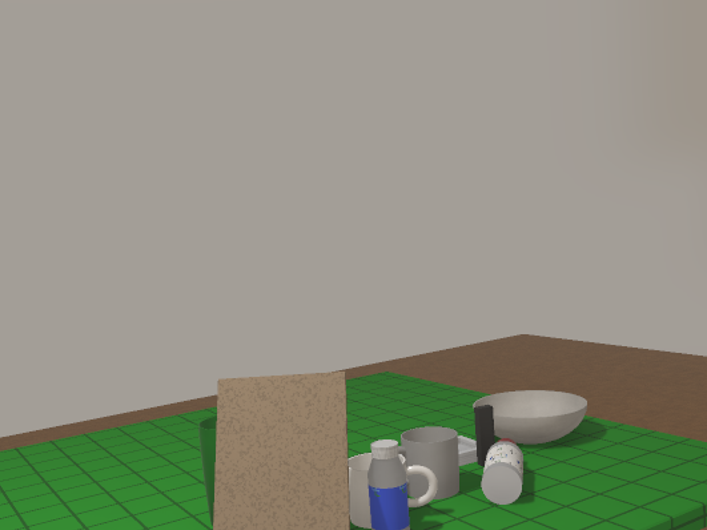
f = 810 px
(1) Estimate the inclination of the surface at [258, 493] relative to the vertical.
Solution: Approximately 28°.
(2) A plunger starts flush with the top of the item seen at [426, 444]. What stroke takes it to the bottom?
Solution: Approximately 6.6 cm.
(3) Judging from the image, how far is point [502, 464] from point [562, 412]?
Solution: Approximately 33.3 cm.
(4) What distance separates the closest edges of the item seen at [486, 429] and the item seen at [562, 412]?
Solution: Approximately 4.3 cm.
